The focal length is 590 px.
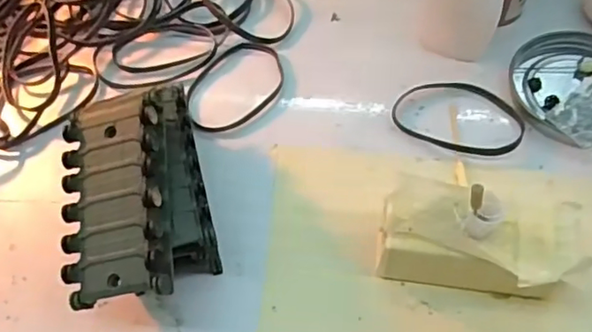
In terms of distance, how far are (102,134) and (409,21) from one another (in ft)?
0.68

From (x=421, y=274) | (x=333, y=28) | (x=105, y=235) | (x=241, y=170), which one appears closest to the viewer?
(x=105, y=235)

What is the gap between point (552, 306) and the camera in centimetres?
26.6

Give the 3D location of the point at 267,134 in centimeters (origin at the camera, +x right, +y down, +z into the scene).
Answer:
(-1.6, -1.7, 32.7)

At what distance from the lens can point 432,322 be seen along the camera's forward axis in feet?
0.87

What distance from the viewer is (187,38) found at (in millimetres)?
372

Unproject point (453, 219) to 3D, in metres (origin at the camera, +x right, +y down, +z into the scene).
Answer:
(0.068, 0.023, 0.257)

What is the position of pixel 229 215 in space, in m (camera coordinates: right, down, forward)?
(-0.034, 0.025, 0.298)

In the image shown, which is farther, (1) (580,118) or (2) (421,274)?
(1) (580,118)

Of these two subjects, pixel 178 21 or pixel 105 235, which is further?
pixel 178 21

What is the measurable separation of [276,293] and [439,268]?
77mm

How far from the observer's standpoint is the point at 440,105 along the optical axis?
334 millimetres

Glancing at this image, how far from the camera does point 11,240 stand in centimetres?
29.7

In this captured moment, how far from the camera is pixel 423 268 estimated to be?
27.5 cm

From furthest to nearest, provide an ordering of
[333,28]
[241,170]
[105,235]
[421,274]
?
[333,28]
[241,170]
[421,274]
[105,235]

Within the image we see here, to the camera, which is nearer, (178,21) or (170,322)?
(170,322)

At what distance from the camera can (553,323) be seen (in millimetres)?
263

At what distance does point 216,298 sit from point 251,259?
0.083ft

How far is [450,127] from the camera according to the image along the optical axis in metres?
0.32

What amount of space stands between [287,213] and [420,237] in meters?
0.07

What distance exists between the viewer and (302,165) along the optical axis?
316mm

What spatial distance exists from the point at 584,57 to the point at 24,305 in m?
0.33

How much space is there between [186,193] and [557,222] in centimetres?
16.1
